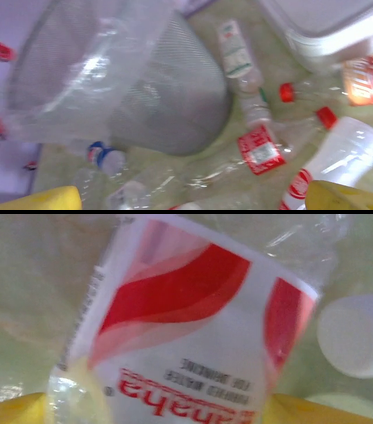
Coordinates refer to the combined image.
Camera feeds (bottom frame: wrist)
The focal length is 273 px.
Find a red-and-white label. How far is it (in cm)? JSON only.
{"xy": [188, 338], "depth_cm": 5.0}
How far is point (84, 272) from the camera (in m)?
0.114
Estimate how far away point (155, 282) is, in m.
0.050
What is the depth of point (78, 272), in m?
0.113
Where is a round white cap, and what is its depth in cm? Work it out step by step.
Position in the image: (348, 335)
Edge pixels: (346, 297), (346, 374)
Span in pixels = 374 - 297 = 77 px
Physical span ≈ 3.1 cm
Depth = focal length * physical span / span in pixels = 273 * 3.1 / 77 = 11.0 cm
